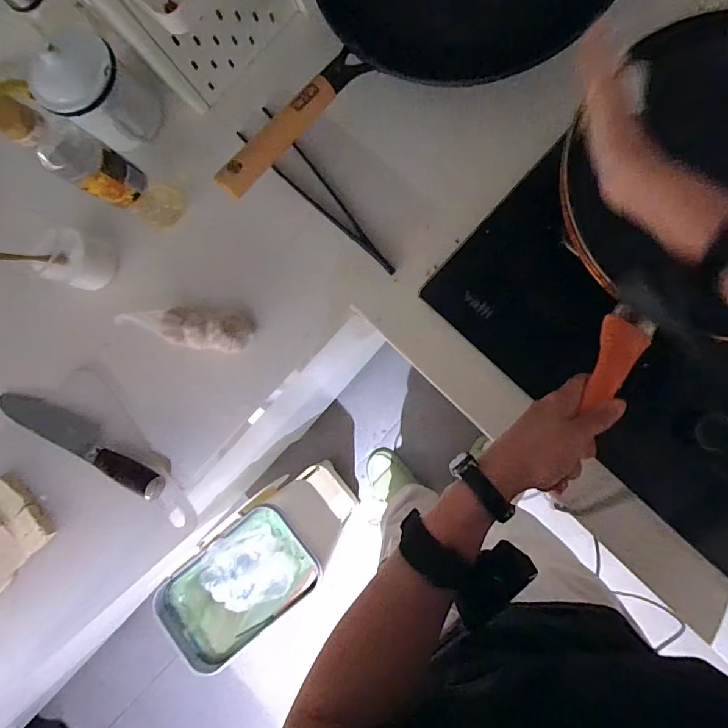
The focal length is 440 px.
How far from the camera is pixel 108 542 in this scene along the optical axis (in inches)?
23.82

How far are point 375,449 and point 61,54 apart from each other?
1.25m

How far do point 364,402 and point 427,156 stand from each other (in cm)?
100.6

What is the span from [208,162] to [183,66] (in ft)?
0.43

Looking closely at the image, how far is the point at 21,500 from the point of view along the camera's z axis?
2.008ft

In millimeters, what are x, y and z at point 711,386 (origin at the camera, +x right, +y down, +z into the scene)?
(378, 24, 462)

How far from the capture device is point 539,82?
48.9cm

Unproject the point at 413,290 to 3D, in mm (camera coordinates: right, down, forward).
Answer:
(63, -93, 540)

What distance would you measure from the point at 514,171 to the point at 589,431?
0.33 metres

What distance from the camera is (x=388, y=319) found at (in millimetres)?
539

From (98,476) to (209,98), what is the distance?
1.759 feet

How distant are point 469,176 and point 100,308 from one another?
55.8cm

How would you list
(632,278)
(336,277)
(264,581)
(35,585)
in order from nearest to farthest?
1. (632,278)
2. (336,277)
3. (35,585)
4. (264,581)

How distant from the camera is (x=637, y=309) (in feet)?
1.56

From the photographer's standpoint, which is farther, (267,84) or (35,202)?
(267,84)

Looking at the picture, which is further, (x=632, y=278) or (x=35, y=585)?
(x=35, y=585)

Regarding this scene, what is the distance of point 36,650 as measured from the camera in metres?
0.61

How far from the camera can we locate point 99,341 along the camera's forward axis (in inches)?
26.68

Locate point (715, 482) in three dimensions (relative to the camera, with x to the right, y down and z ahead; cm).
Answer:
(39.3, 13.1, 48.1)

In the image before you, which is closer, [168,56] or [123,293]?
[168,56]

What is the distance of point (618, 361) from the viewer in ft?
1.21

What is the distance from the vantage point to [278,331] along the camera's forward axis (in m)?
0.57

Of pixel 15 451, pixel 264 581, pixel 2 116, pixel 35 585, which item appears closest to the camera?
pixel 2 116
